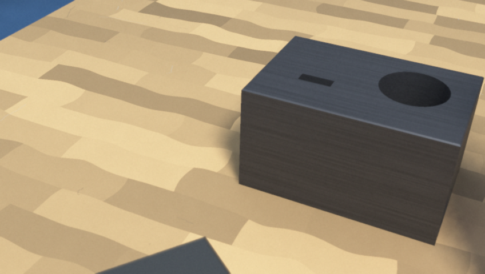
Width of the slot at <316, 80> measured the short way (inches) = 0.2
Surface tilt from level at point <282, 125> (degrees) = 90
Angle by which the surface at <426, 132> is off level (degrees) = 1
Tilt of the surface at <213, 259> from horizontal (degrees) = 1
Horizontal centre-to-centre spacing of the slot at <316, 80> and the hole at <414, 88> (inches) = 1.4
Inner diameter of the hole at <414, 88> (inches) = 1.0
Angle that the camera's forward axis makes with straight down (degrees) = 56
